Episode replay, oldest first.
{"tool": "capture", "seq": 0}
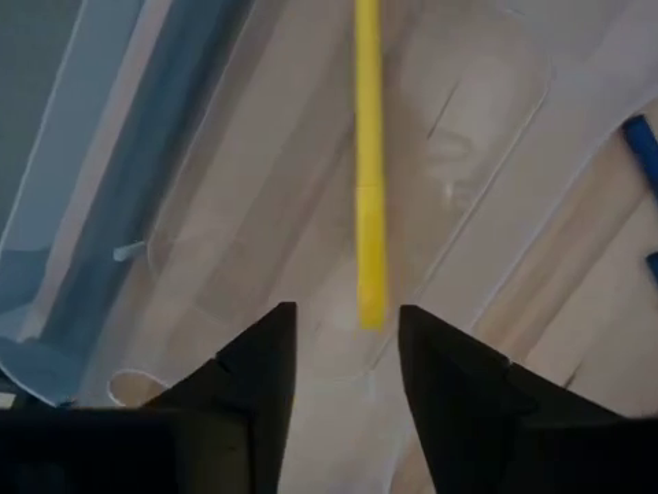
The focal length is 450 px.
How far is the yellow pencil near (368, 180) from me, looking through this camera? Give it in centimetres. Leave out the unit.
18.2
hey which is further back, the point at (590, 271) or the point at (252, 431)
point at (590, 271)
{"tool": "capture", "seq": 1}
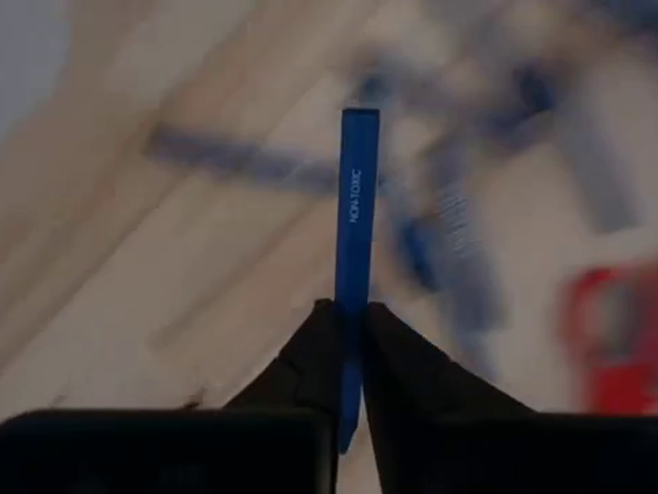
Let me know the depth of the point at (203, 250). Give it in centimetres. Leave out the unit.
16.9
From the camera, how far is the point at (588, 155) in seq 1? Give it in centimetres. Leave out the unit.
20.3
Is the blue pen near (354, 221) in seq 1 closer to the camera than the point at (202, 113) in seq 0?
yes
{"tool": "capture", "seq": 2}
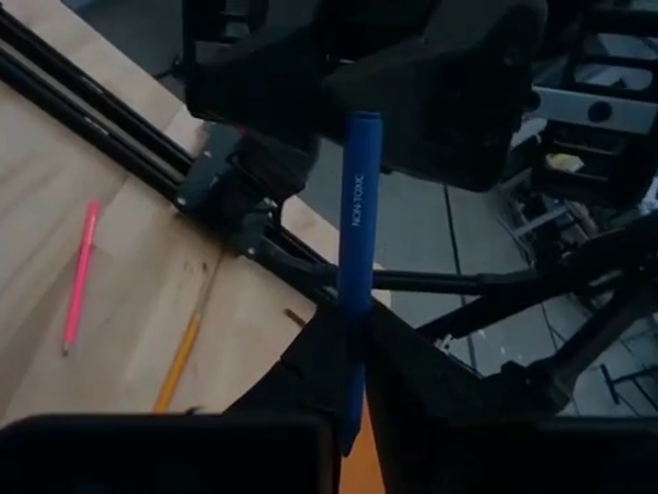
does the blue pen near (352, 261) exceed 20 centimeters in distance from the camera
no
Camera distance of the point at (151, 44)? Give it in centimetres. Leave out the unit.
209.6
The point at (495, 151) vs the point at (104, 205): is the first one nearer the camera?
yes
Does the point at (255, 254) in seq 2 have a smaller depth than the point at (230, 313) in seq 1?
no
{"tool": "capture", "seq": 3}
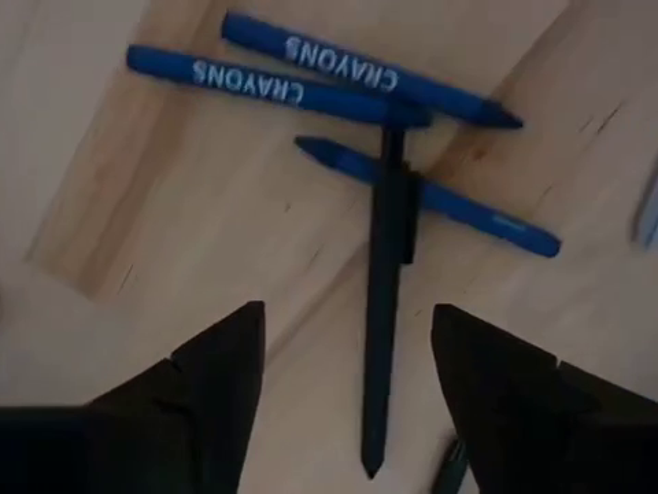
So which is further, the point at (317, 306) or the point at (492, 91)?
point at (317, 306)
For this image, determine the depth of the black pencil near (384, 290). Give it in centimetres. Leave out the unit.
15.0
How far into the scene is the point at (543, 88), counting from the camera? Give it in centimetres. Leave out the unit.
12.9
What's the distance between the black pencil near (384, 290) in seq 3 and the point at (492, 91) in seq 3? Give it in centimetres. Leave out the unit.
6.9
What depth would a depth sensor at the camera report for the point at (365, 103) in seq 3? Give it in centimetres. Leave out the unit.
12.7
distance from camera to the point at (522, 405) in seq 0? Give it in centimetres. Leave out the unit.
6.1
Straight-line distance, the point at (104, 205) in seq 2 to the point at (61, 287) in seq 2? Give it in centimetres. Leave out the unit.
11.2
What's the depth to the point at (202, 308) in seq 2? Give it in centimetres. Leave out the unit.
49.6
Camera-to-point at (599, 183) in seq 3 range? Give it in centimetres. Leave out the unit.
13.9
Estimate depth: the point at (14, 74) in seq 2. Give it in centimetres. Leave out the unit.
44.8
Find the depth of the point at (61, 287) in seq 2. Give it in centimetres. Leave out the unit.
39.2
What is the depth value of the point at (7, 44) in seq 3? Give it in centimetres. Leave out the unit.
12.9
